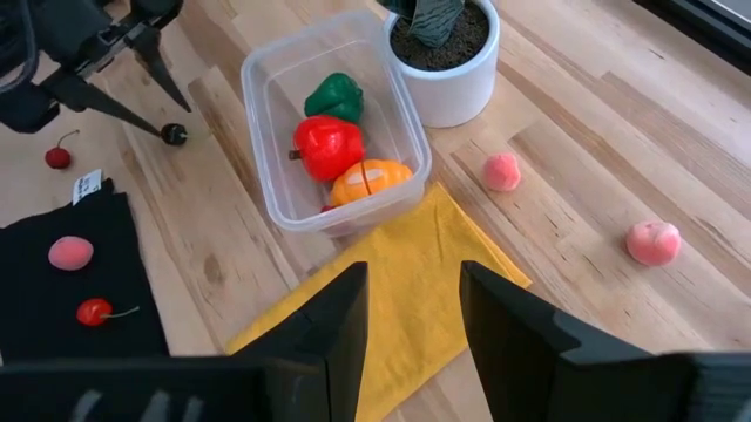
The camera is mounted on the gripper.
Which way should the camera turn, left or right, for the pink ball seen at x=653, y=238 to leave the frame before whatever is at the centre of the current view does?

left

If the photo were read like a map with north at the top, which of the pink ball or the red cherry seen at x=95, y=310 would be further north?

the pink ball

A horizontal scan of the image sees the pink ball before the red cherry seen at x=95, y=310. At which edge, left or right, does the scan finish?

left

